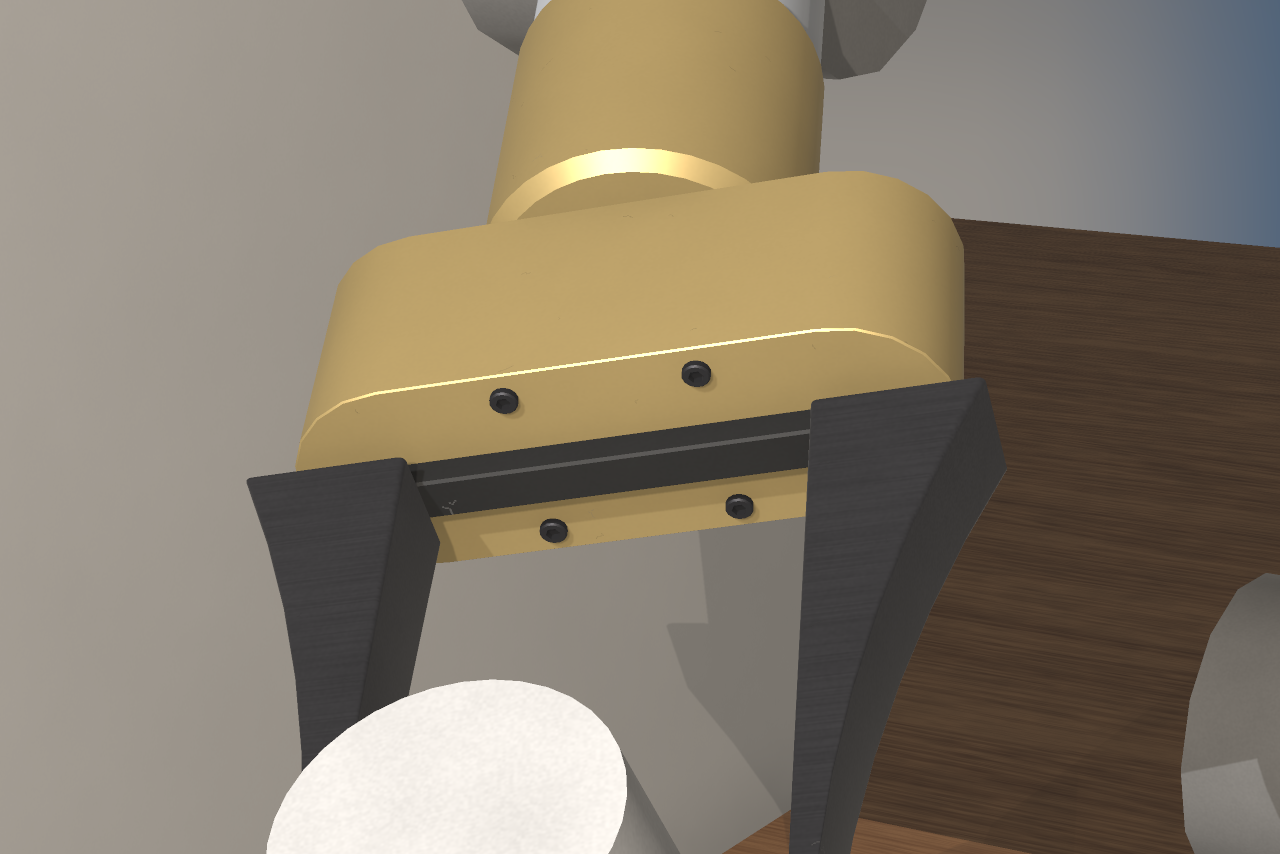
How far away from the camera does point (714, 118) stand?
0.549 metres

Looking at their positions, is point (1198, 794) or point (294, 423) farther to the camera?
point (294, 423)

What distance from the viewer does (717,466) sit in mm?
518

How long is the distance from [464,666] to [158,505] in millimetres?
159

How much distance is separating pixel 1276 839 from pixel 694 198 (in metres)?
0.267

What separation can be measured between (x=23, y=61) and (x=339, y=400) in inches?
9.82

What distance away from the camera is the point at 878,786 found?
114.89 inches

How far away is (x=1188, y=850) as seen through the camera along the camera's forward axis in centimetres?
275.0

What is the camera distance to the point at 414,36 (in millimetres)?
872

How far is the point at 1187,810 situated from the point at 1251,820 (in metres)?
0.017

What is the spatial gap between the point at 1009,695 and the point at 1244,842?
2.466m

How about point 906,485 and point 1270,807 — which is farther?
point 1270,807

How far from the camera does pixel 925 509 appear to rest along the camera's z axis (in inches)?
19.10

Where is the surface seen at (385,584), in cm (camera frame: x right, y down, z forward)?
(-4.2, 2.6, 50.4)

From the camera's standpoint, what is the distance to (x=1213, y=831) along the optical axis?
28.67 inches

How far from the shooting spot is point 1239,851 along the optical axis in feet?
2.390

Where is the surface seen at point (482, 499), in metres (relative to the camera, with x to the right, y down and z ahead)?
(-0.027, 0.013, 0.528)

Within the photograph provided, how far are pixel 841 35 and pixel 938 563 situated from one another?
0.581ft

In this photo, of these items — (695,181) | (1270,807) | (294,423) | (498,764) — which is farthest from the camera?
(294,423)

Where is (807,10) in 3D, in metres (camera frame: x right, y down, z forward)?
(0.033, -0.083, 0.601)

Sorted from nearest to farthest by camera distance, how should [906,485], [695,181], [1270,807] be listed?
1. [906,485]
2. [695,181]
3. [1270,807]

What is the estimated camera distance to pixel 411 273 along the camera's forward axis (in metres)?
0.544

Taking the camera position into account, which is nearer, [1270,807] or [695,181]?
[695,181]
